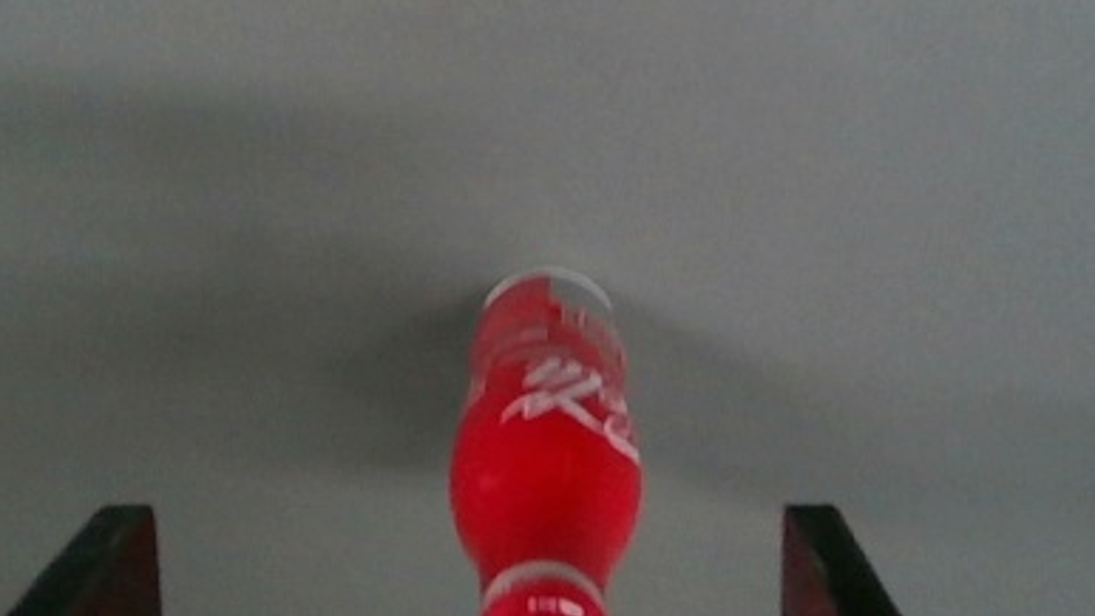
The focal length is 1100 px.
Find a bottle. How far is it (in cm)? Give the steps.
Pixel: (548, 461)
Edge pixels: (452, 502), (639, 502)
Apparent size = 639 - 452 = 187 px
Physical size ≈ 4.8 cm
Depth = focal length * physical size / apparent size = 1100 * 4.8 / 187 = 28.2 cm
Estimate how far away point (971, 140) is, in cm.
38.0
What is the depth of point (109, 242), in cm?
39.1
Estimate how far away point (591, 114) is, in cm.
38.0
